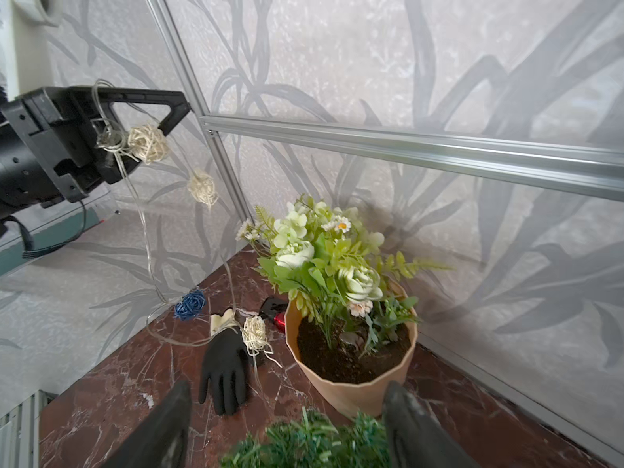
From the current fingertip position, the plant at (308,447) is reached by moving 1.7 centimetres right, 13.6 centimetres down and 5.3 centimetres forward.
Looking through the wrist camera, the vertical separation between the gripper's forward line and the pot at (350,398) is 26.1 centimetres down.
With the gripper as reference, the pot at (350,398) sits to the right.
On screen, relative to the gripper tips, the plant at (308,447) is lower.
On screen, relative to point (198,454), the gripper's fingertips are higher.
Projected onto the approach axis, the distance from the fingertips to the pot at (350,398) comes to 17.7 centimetres.
